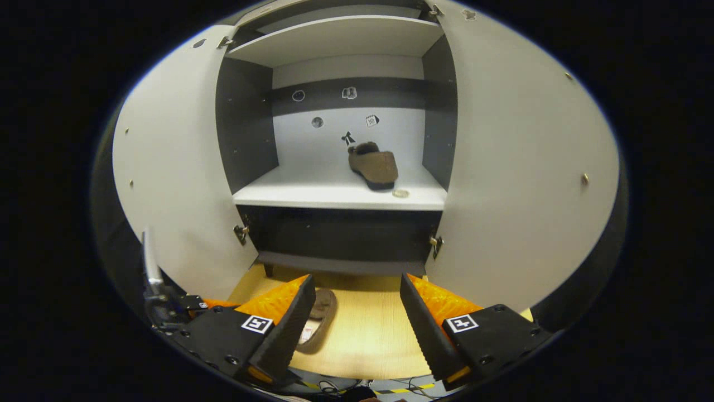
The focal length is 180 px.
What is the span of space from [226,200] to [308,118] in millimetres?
375

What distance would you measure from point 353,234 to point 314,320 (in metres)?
0.305

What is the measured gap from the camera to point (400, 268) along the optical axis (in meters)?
0.398

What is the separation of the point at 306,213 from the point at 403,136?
446mm

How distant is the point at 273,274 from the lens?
0.503 meters

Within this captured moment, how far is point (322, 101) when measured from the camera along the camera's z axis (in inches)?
18.18

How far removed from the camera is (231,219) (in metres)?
0.341

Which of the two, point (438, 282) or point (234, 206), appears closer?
point (438, 282)

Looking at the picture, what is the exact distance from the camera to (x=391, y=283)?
18.90 inches

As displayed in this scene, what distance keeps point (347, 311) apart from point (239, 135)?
0.593 meters

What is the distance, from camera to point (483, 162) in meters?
0.178

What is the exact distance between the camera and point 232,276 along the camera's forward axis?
1.042ft

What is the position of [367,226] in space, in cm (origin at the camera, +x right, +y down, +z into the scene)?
(3.2, 7.7, 56.1)

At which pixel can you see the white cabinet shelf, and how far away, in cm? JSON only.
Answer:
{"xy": [313, 195], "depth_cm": 34.3}

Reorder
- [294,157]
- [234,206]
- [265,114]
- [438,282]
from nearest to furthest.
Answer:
[438,282], [234,206], [265,114], [294,157]

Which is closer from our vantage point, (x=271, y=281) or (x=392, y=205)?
(x=392, y=205)

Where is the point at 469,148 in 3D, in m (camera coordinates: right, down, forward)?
(0.159, -0.091, 0.206)

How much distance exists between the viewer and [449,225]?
281 millimetres
